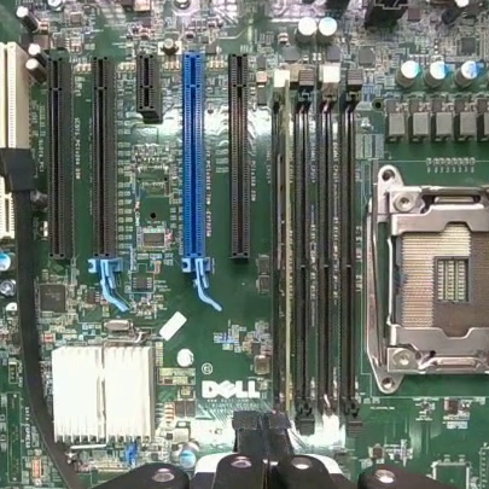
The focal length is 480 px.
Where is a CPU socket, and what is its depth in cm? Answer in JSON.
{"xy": [450, 309], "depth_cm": 21.2}
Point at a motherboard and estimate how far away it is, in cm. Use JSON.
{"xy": [289, 219], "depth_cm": 21.4}
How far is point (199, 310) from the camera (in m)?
0.219
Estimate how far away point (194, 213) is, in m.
0.211
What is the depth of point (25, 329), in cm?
21.3
